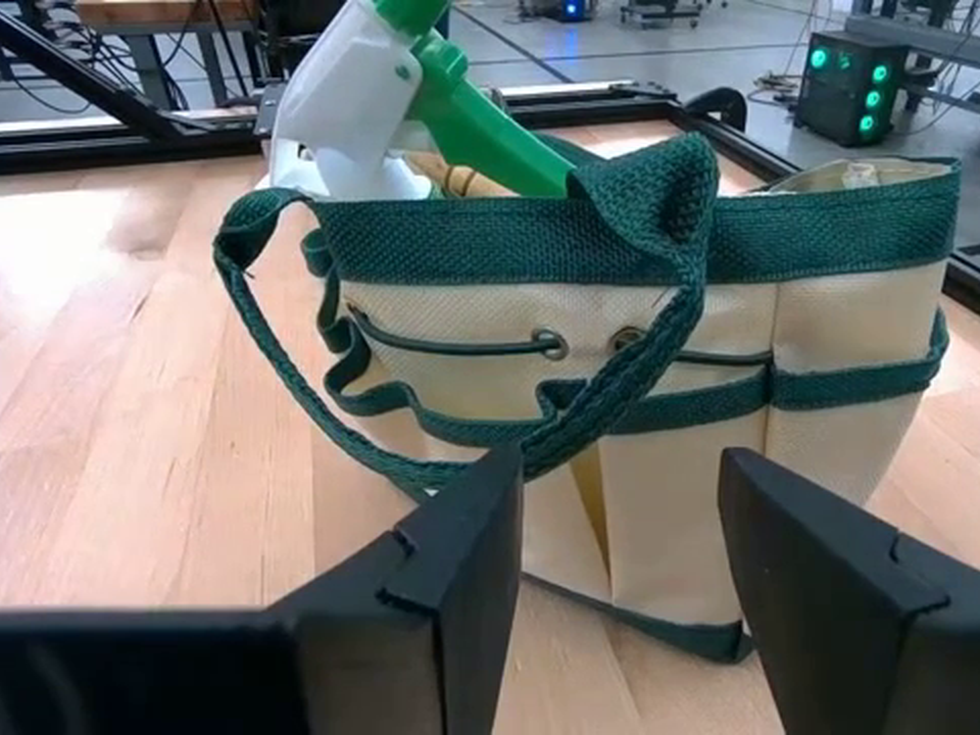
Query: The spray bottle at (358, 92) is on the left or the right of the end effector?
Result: Hmm, left.
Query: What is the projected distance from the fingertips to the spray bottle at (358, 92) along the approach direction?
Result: Estimated 7.8 cm.
